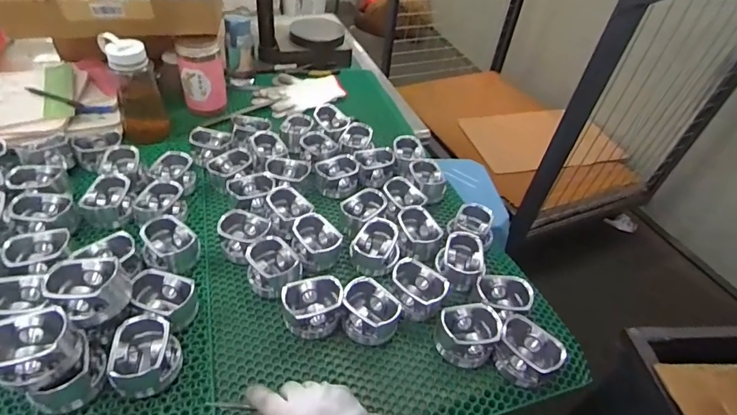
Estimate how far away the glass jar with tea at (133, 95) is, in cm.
79.3
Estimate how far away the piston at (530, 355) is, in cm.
54.4
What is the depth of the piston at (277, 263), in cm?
60.2
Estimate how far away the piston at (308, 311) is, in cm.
56.2
